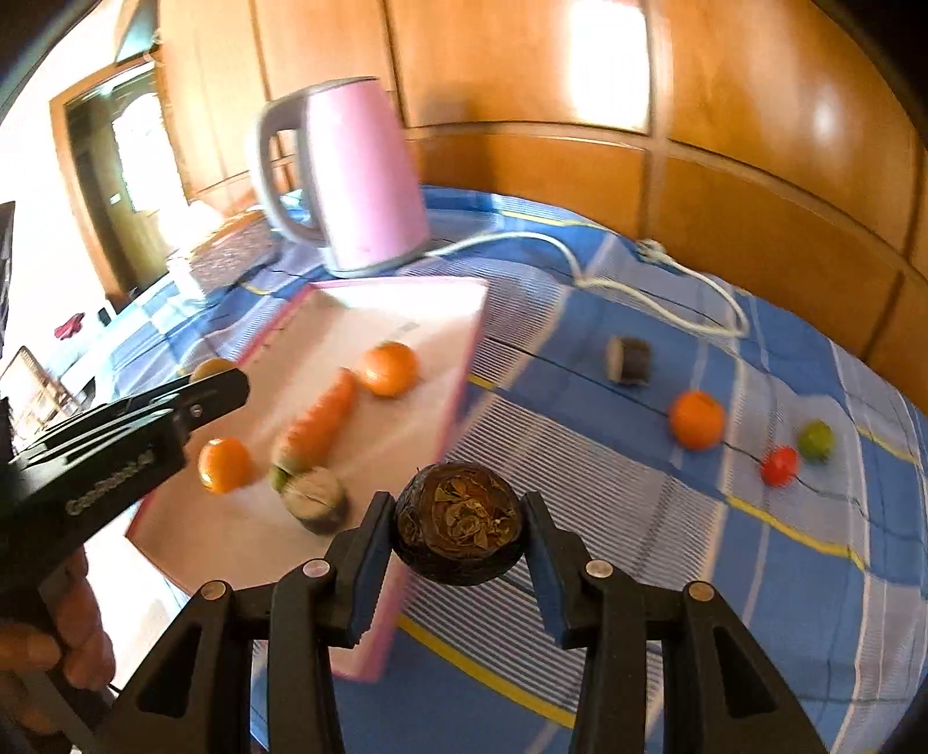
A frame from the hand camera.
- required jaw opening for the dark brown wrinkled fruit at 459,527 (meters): 0.040
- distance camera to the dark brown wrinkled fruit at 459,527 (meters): 0.098
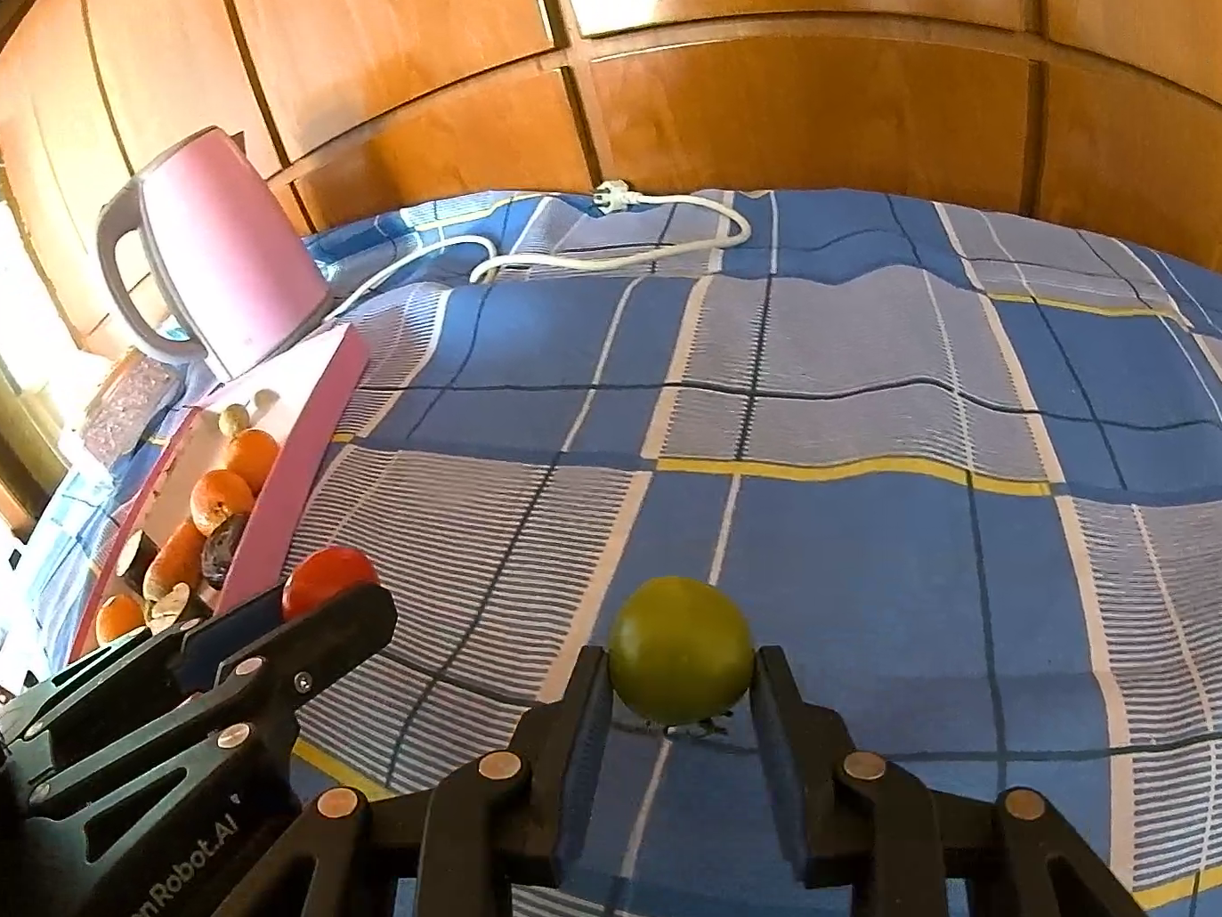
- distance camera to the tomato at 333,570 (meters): 0.124
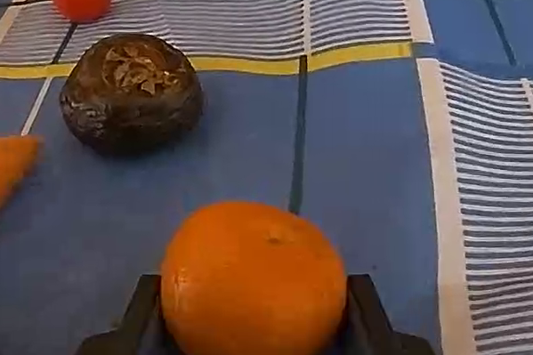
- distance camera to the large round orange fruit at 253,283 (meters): 0.098
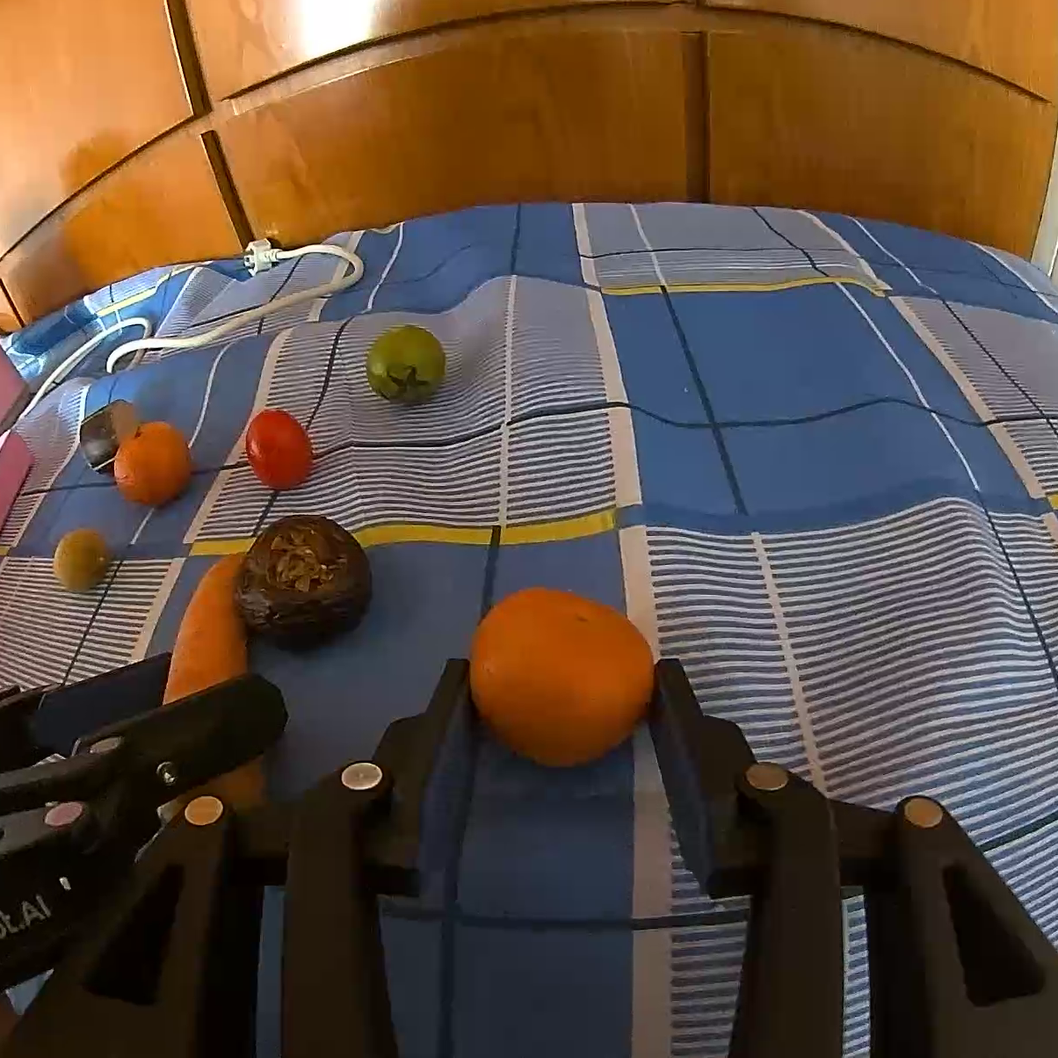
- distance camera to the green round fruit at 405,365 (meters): 0.194
